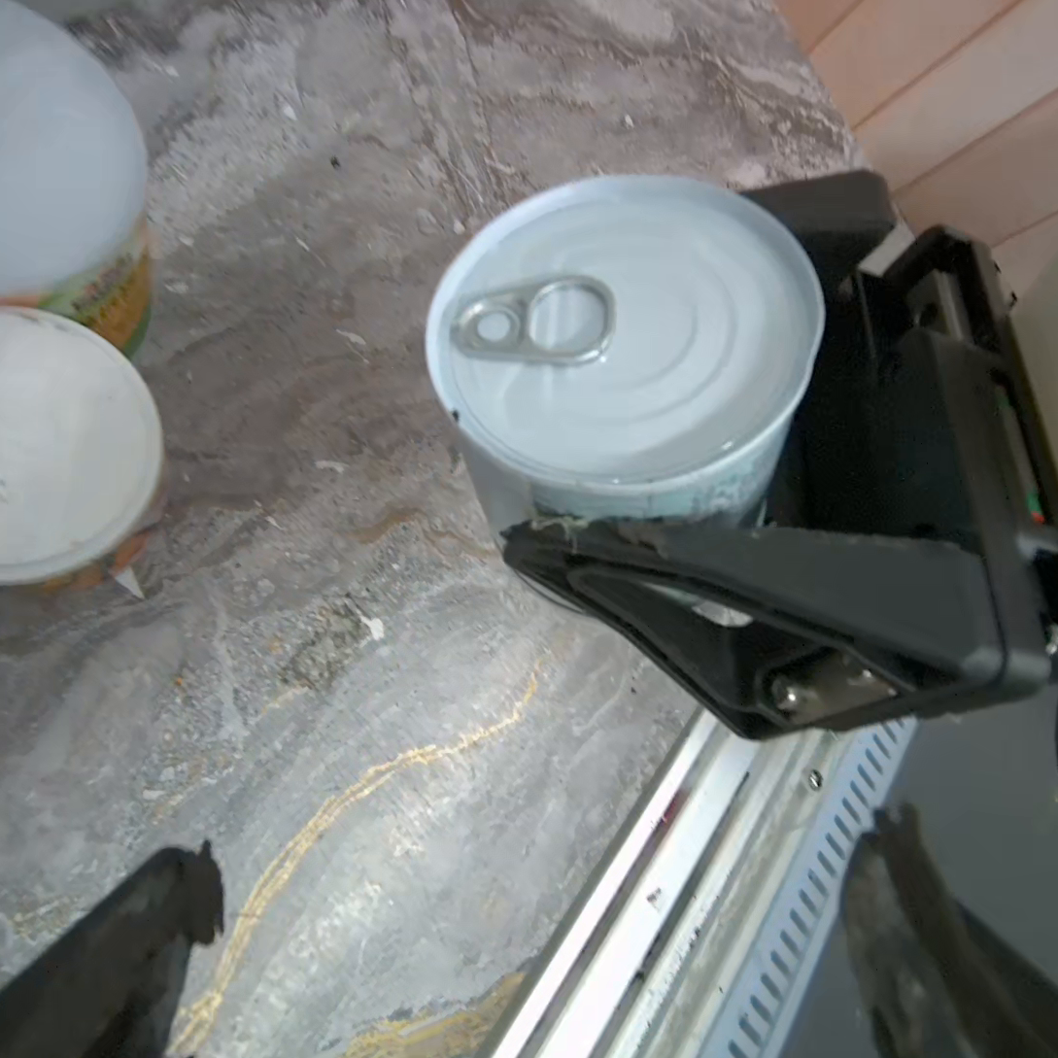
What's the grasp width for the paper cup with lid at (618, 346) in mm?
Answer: 73
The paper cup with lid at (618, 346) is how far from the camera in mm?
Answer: 128
